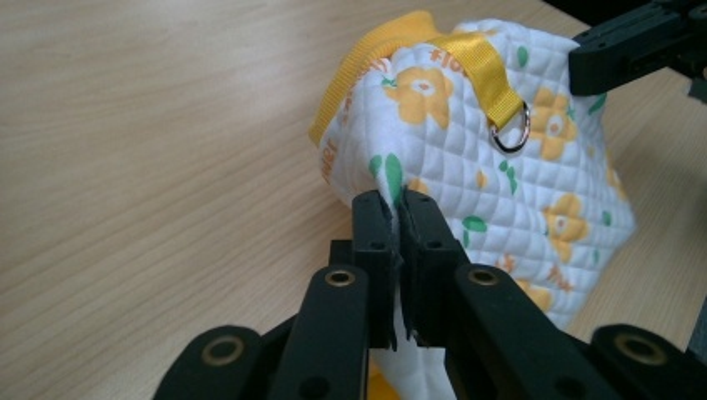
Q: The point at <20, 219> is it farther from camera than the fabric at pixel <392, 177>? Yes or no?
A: yes
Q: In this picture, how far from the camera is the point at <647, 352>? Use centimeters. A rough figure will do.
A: 5 centimeters
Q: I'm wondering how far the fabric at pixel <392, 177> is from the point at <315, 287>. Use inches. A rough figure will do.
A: 2 inches
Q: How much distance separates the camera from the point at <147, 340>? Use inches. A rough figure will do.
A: 6 inches
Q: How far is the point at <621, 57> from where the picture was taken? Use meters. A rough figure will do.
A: 0.15 meters
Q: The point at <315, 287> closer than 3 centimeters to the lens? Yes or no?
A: no
